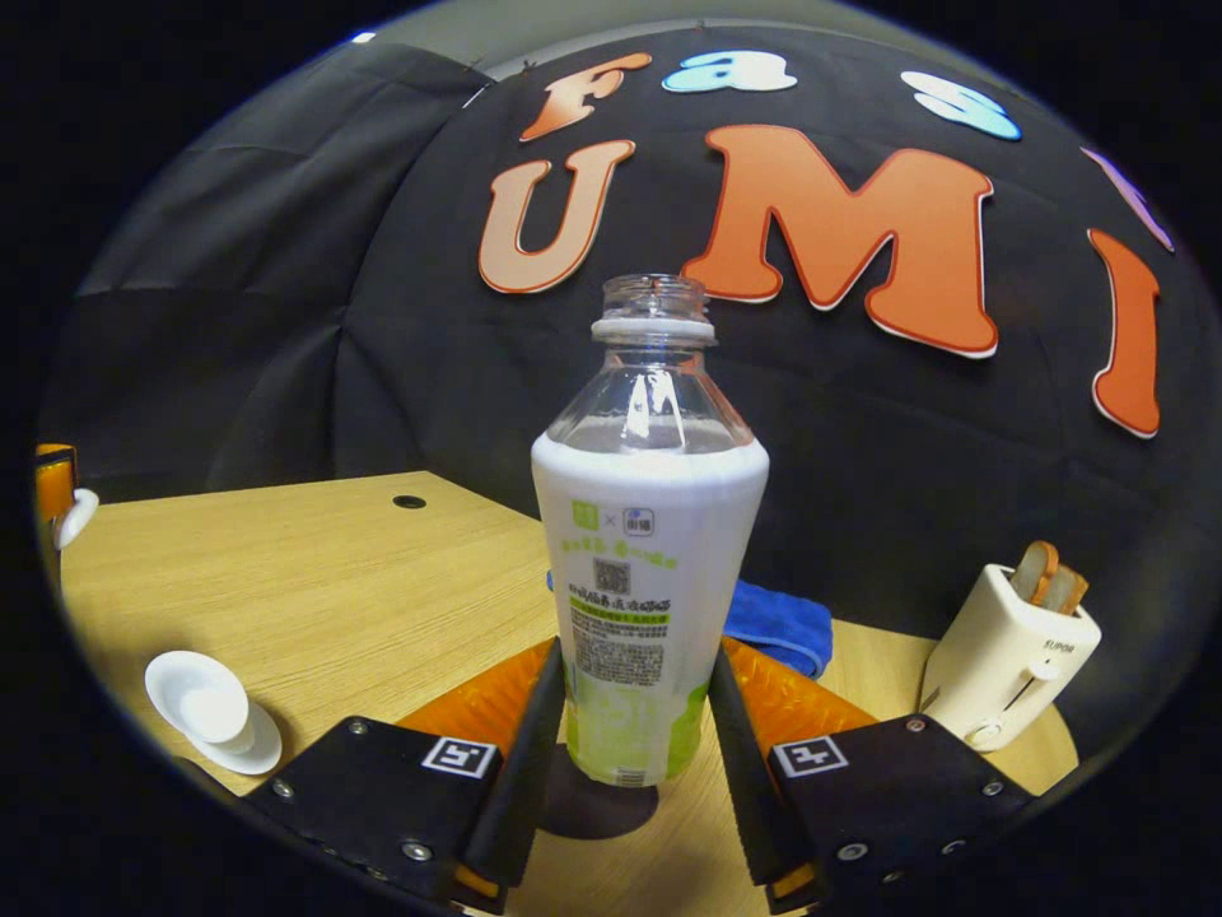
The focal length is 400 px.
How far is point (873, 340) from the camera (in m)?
0.322
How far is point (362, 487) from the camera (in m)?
0.543
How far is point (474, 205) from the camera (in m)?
0.505
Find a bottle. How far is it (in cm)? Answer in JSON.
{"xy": [649, 456], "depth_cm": 8.3}
